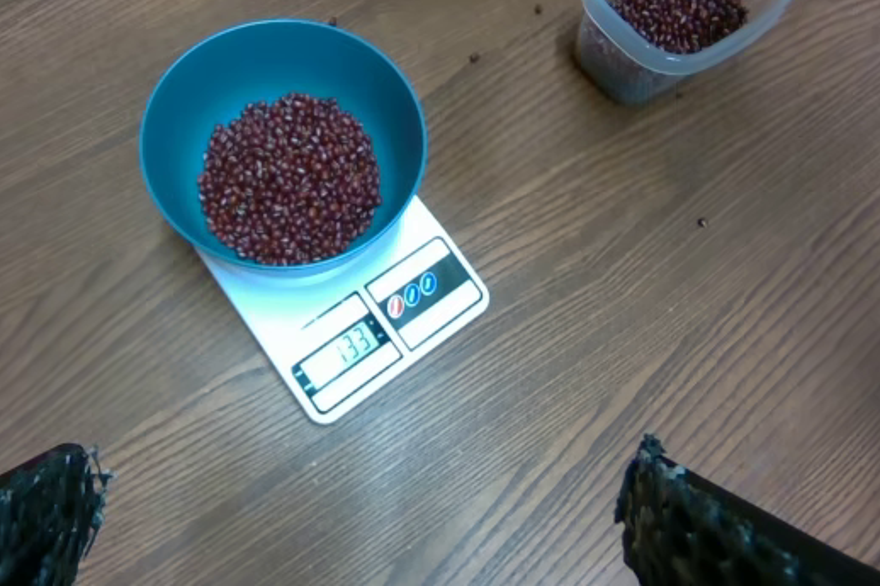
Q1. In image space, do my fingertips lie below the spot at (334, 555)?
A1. No.

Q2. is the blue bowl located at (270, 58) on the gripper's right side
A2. No.

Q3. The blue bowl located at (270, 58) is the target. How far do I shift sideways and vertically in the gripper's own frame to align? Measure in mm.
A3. In the gripper's own frame, pointing the fingers straight at the blue bowl located at (270, 58) calls for a shift of 63 mm left and 45 mm up.

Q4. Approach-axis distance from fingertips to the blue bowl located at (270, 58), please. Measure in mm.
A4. 324 mm forward.

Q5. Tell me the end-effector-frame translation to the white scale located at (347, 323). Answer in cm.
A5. You'd move 1.2 cm left, 11.8 cm down and 25.4 cm forward.

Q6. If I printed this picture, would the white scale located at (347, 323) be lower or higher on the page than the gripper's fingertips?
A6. The white scale located at (347, 323) is higher in the picture.

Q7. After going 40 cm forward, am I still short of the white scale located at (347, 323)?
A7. No.

